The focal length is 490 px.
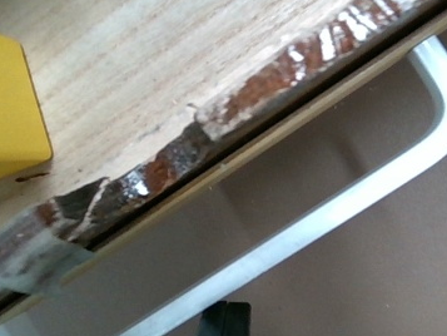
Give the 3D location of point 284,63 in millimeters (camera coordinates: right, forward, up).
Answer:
(12, 92, 20)

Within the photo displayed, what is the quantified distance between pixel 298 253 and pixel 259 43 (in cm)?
15.6

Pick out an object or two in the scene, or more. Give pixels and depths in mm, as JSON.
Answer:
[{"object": "white handle", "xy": [352, 200], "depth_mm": 176}]

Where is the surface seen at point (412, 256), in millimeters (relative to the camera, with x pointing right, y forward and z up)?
(109, 273, -51)

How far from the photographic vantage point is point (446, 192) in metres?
0.268

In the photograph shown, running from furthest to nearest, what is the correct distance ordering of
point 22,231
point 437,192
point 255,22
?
point 437,192 > point 255,22 > point 22,231

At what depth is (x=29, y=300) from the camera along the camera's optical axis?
0.137 metres

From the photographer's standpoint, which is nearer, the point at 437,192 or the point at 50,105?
the point at 50,105

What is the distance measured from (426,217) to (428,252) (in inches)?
0.79

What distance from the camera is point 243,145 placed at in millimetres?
115

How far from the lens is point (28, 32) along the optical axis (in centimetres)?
19.2

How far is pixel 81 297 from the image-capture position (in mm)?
326

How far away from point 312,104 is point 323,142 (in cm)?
17.4

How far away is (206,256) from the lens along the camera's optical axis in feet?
0.998

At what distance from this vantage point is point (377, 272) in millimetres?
279

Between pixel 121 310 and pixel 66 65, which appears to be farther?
pixel 121 310

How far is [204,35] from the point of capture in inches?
6.93

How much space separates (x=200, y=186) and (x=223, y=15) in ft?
0.250
